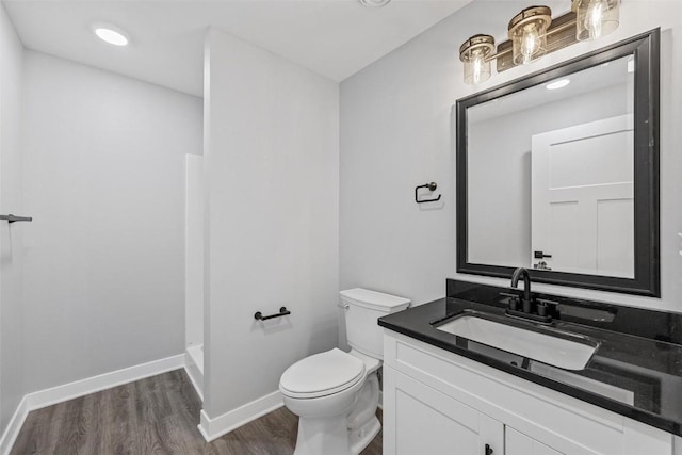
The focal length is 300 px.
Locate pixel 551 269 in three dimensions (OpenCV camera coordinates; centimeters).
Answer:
(91, 18, 130)

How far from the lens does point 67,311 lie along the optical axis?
211cm

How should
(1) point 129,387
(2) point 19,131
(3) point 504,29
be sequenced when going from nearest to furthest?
(3) point 504,29, (2) point 19,131, (1) point 129,387

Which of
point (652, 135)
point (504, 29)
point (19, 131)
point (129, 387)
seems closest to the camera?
point (652, 135)

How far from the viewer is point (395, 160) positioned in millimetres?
1970

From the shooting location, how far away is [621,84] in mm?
1122

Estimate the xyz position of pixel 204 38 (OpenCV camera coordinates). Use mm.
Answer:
(-851, -1172, 1863)

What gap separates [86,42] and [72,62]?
0.37 meters

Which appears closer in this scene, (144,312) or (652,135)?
(652,135)

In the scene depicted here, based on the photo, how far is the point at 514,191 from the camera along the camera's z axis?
144 cm

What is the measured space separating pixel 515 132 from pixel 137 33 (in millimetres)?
2192

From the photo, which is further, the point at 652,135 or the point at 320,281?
the point at 320,281

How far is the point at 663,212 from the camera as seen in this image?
41.1 inches

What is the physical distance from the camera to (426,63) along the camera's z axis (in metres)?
1.77

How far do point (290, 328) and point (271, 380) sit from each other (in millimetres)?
353

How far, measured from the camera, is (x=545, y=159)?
1325 millimetres

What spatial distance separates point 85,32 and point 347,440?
2.79 m

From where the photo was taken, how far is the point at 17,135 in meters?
1.83

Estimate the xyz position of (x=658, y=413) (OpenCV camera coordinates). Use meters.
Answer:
(0.69, 0.40, 0.65)

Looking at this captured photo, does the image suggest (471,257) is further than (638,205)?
Yes

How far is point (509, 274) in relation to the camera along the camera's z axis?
56.2 inches

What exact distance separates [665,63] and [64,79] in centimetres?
324

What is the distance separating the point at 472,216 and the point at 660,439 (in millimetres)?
1059
